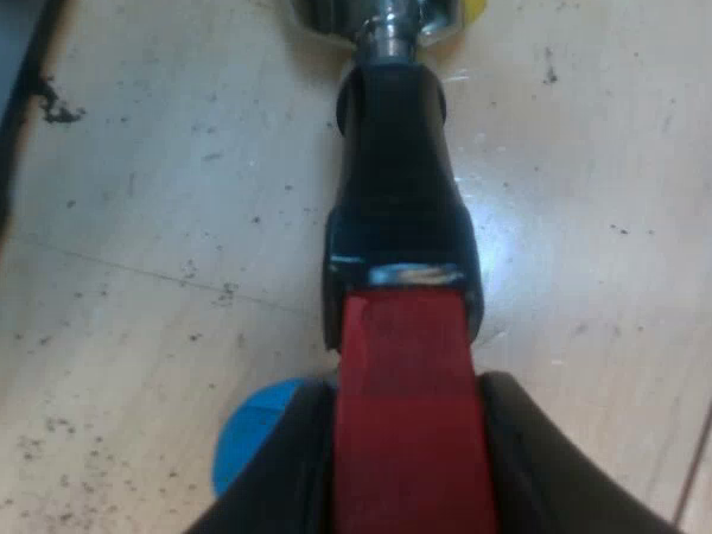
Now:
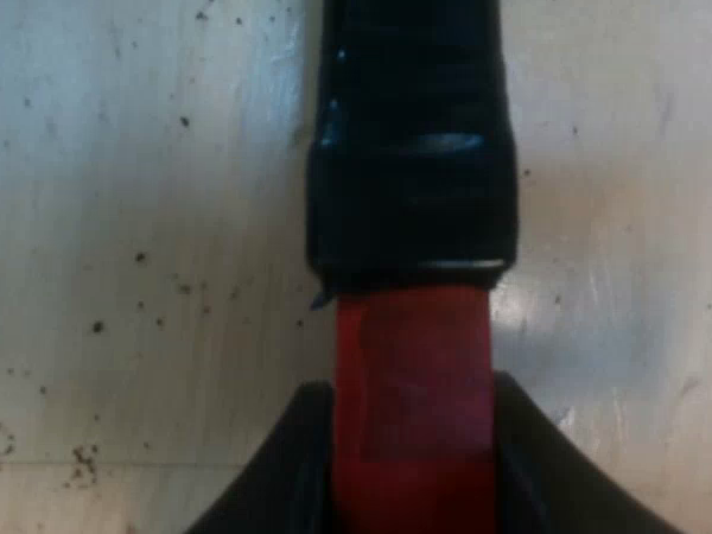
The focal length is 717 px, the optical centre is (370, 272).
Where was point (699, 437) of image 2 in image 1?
[581, 364]
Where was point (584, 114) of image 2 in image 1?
[536, 162]
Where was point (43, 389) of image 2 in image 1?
[219, 247]
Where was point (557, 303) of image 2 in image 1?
[506, 263]
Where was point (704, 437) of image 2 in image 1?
[584, 365]
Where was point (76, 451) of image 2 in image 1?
[226, 285]
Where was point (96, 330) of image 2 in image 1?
[254, 222]
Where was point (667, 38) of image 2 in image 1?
[587, 132]
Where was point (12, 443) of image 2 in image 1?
[195, 273]
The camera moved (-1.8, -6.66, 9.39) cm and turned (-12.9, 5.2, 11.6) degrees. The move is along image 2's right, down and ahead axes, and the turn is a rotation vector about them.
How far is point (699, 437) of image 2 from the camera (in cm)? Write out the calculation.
Match in image 1: (581, 364)
Lens distortion: small
Without the rotation = (581, 364) rotated by (12.9, -5.2, -11.6) degrees = (510, 166)
Parallax in y = 166 − 437 = -271 px
Pixels from centre = 166 − 272 = -106 px
Depth = (focal length × move down − pixels from centre × move ahead) / parallax = (717 × (-6.66) − (-106) × 9.39) / (-271) = (-4775.22 − (-995.34)) / (-271) = -3779.88 / (-271) = 13.9 cm
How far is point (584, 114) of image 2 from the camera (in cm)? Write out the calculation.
Match in image 1: (536, 162)
Lens distortion: small
Without the rotation = (536, 162) rotated by (12.9, -5.2, -11.6) degrees = (434, -35)
Parallax in x = 434 − 584 = -150 px
Pixels from centre = 434 − 370 = 64 px
Depth = (focal length × move right − pixels from centre × move ahead) / parallax = (717 × (-1.8) − 64 × 9.39) / (-150) = (-1290.6 − 600.96) / (-150) = -1891.56 / (-150) = 12.6 cm
